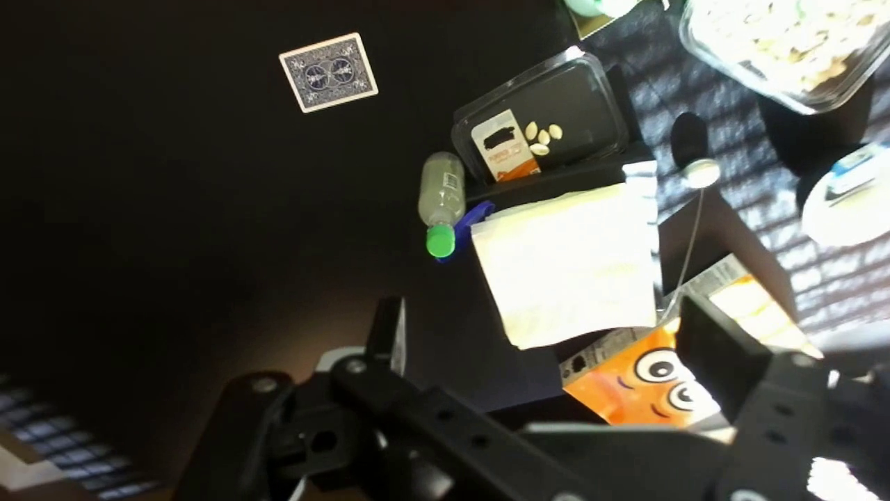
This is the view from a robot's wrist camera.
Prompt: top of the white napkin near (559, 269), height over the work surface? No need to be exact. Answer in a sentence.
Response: It reaches 99 mm.

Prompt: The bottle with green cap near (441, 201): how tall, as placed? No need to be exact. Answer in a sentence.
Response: It stands 171 mm high.

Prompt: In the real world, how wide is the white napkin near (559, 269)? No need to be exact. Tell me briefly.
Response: About 177 mm.

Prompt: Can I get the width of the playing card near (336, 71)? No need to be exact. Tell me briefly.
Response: The playing card near (336, 71): about 87 mm.

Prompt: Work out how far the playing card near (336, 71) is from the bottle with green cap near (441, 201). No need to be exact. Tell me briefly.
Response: About 189 mm, straight-line.

